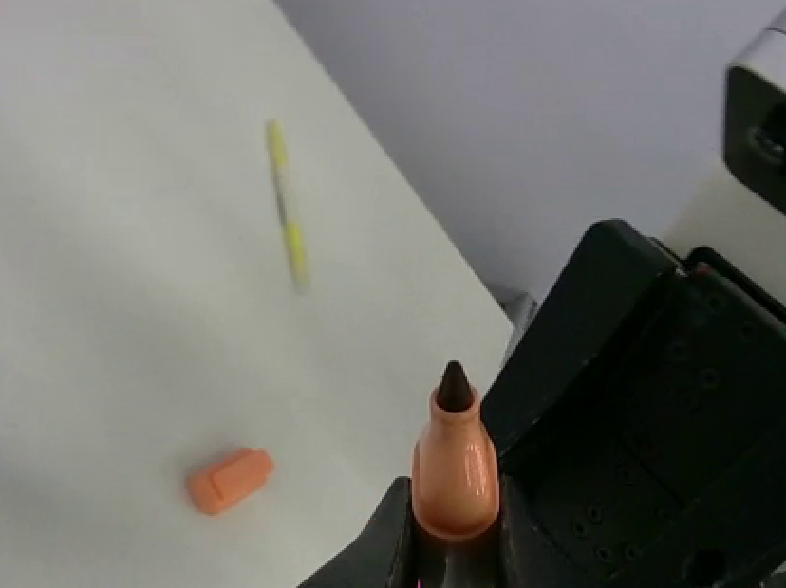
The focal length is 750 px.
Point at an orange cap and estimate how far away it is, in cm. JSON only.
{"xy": [238, 475], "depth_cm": 38.3}
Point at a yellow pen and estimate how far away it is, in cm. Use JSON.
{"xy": [293, 236], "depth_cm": 51.6}
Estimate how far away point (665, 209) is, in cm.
71.2
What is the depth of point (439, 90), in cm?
69.1
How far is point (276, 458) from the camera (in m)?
0.428
